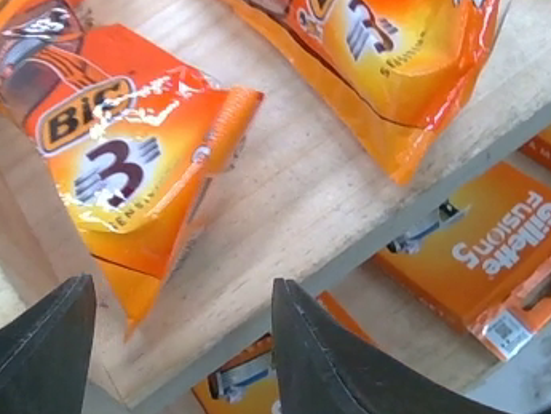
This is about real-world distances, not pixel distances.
The estimated distance from point (166, 331) to point (18, 301) is 5 centimeters.
In camera coordinates, point (353, 135) has a depth of 20 centimeters.
Between point (302, 10) and point (540, 290), the greater distance from the camera belongs to point (540, 290).
In the comparison between point (261, 328) and point (7, 374), the closer to the camera is point (7, 374).
In camera coordinates, point (18, 301) has a depth of 14 centimeters.
From where the picture was taken, point (166, 331) is about 18 centimeters away.
A string stretched from point (353, 135) to point (261, 328) would measure 7 centimeters.
